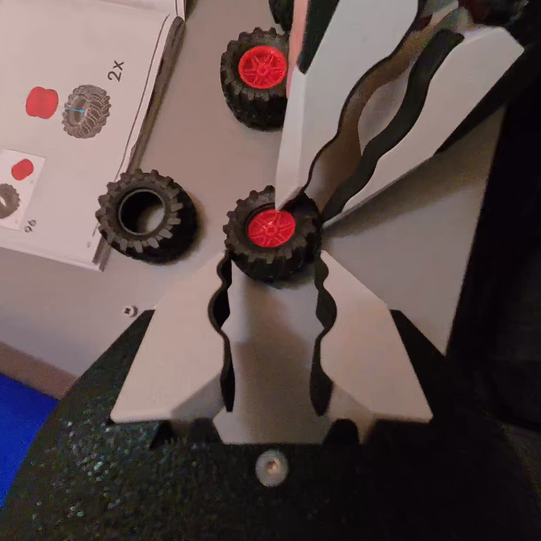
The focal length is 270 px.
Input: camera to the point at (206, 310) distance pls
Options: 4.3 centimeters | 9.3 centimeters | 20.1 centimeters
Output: 9.3 centimeters
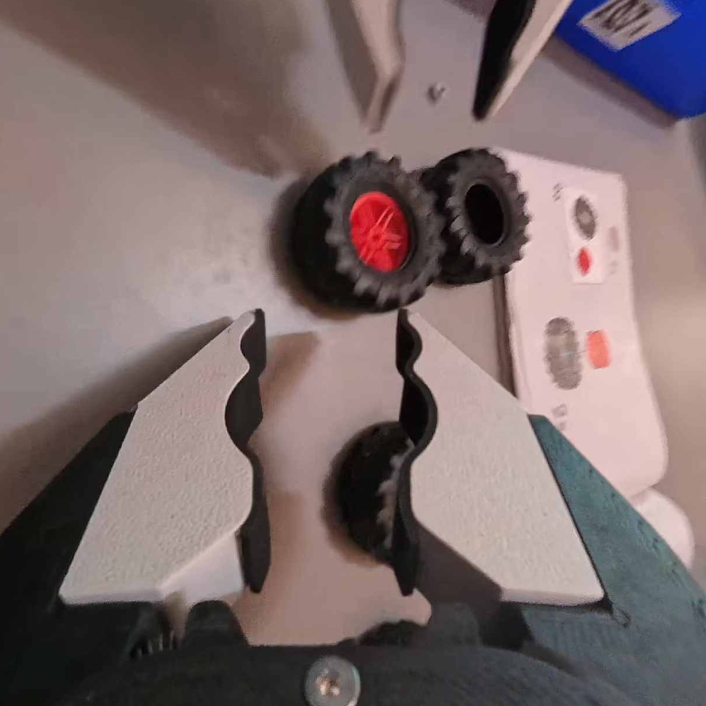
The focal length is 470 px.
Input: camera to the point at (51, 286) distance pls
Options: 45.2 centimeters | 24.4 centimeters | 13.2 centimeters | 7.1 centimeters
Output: 13.2 centimeters
